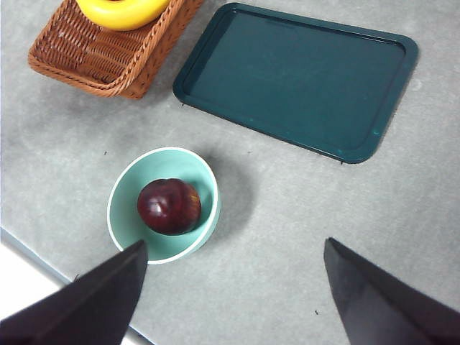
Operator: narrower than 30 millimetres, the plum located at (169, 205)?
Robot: Nope
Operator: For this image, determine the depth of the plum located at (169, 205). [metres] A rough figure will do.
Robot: The plum located at (169, 205) sits about 0.32 metres away.
